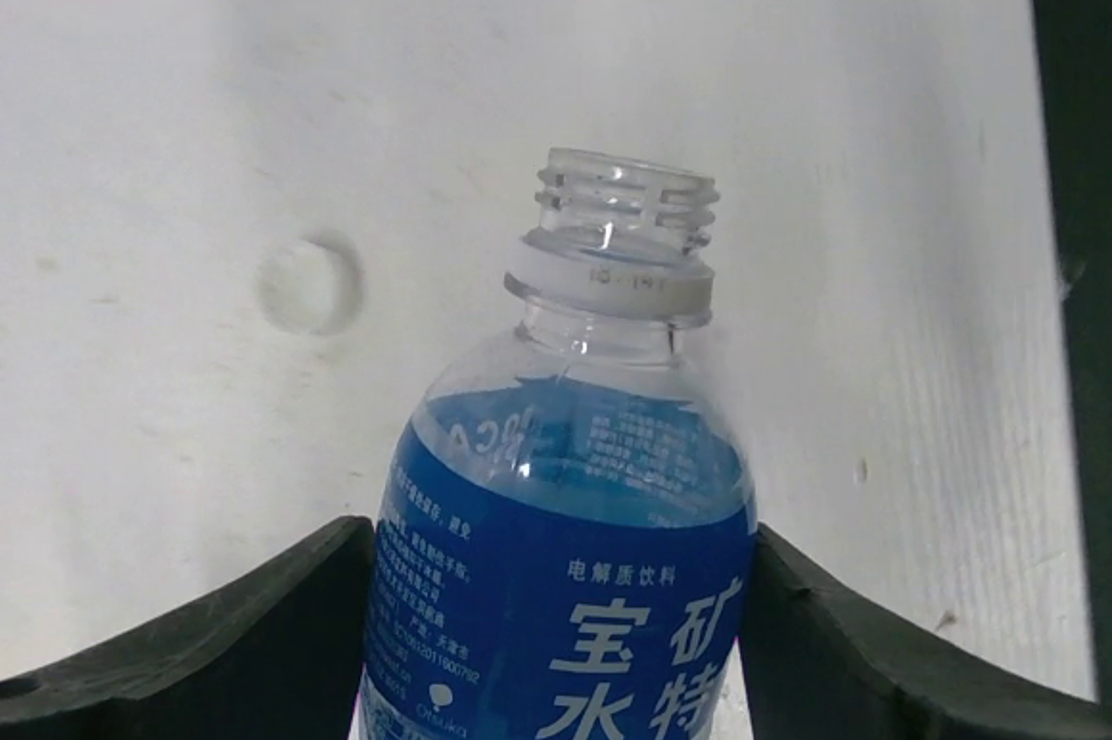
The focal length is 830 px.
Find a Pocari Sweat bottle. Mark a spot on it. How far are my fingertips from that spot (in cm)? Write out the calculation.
Where the fingertips would meet: pixel (553, 537), depth ≈ 14.9 cm
Pocari Sweat bottle: pixel (566, 518), depth ≈ 10.9 cm
Ahead = object depth − fingertip depth = 10.9 − 14.9 = -4.0 cm
Right of the fingertips ≈ 0.3 cm
Down from the fingertips ≈ -0.7 cm
Straight-line distance = √(ahead² + right² + down²) = √((-4.0)² + 0.3² + (-0.7)²) = 4.1 cm
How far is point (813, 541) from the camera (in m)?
0.251
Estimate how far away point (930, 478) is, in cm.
24.1
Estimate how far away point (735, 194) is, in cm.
24.7
